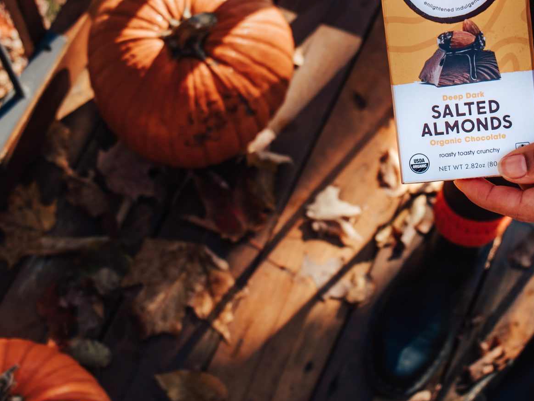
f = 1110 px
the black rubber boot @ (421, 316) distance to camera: 105.0 cm
